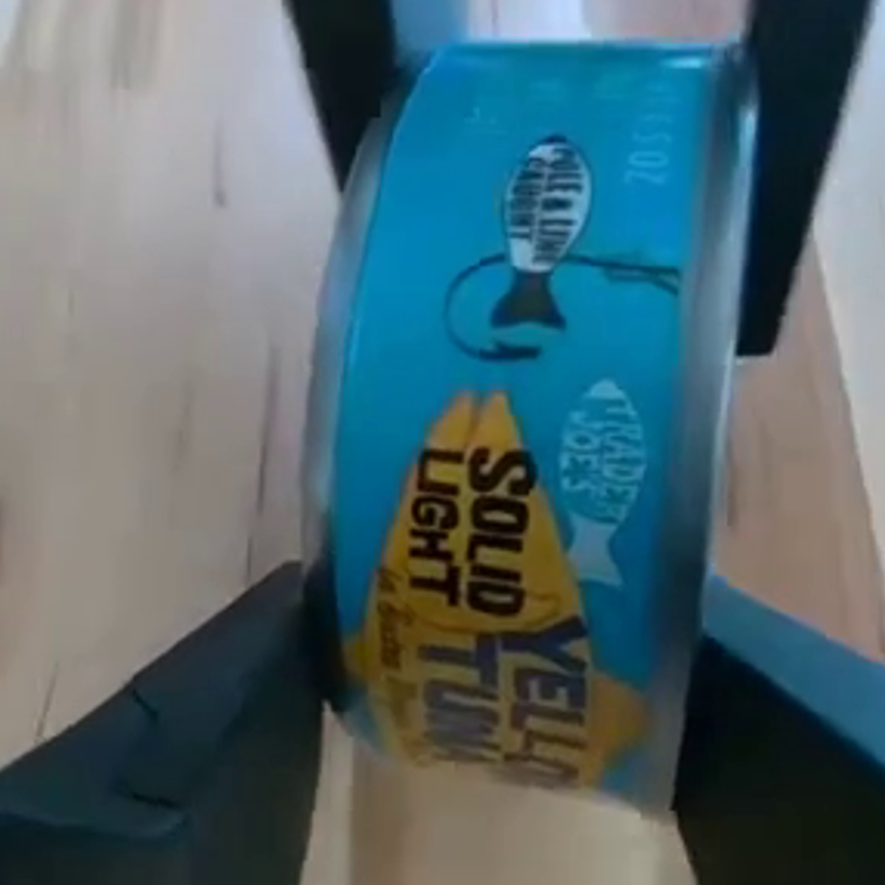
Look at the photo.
**Question:** Judging by the image, how wide do you think the tuna can at x=527, y=307 is in inches?
**Answer:** Approx. 1.3 inches

**Question:** Give me the depth of the tuna can at x=527, y=307. Report lengths in inches.
**Answer:** Approx. 3.2 inches

**Question:** What does the tuna can at x=527, y=307 measure lengthwise in inches?
**Answer:** Approx. 2.6 inches

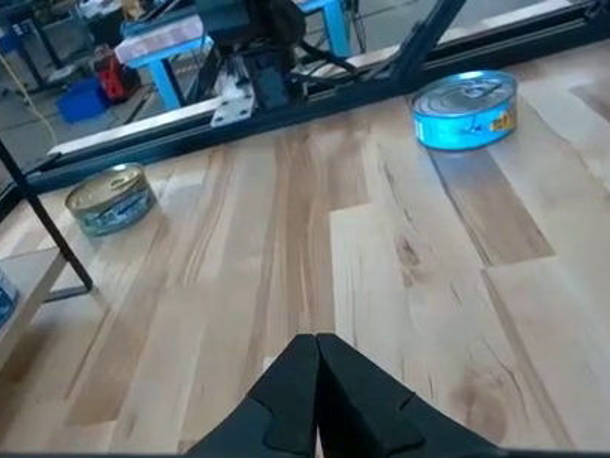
**Question:** Judging by the image, how wide do you think the gold-topped can at x=111, y=201 is in inches?
**Answer:** Approx. 3.0 inches

**Question:** Give me the depth of the gold-topped can at x=111, y=201. Report lengths in inches.
**Answer:** Approx. 18.5 inches

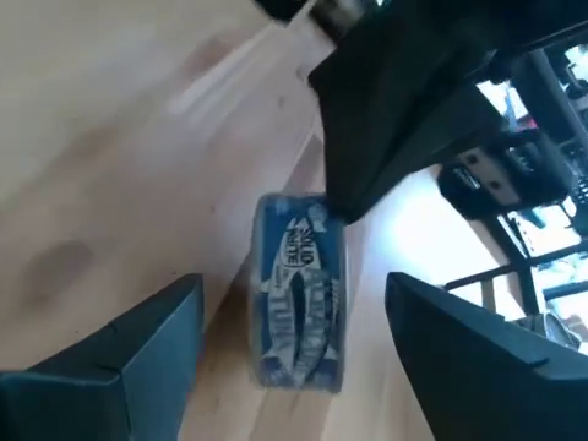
**Question:** Judging by the image, how wide do you think the albacore tuna can at x=299, y=259 is in inches?
**Answer:** Approx. 1.3 inches

**Question:** Give me the depth of the albacore tuna can at x=299, y=259. Report lengths in inches.
**Answer:** Approx. 5.4 inches

